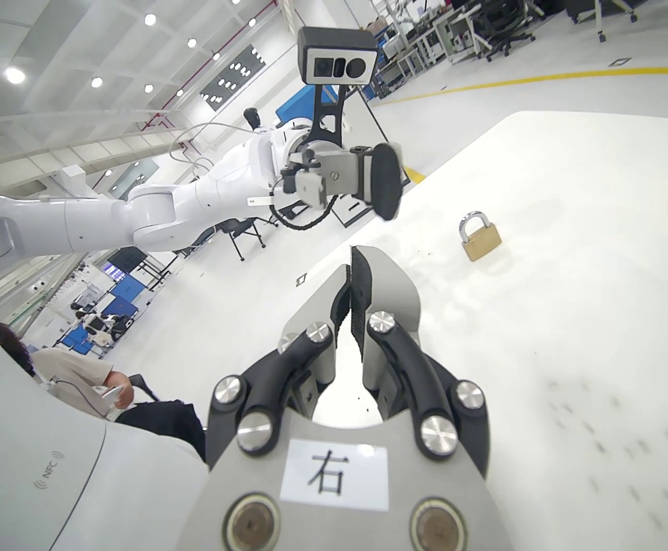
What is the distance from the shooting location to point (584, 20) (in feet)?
7.465

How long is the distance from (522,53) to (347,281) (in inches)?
166.44

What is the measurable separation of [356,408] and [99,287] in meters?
6.316

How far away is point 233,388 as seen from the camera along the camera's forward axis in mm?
70

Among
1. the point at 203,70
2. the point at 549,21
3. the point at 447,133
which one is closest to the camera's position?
the point at 447,133

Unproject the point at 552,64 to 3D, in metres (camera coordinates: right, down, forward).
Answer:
(1.956, -1.811, 2.058)

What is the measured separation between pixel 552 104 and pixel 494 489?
2.445 m

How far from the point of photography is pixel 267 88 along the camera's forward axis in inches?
200.58

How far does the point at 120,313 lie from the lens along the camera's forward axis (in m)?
4.684

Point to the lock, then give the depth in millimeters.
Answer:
[479,238], 300 millimeters

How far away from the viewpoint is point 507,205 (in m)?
0.342

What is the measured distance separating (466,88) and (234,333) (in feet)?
13.091

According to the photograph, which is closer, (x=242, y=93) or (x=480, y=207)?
(x=480, y=207)

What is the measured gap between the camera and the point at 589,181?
0.281 m

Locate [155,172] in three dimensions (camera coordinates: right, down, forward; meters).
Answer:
(-3.922, -2.016, 5.219)

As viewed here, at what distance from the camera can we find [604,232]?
9.09 inches

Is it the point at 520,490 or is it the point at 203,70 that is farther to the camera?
the point at 203,70

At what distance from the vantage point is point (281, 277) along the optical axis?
2.673 meters
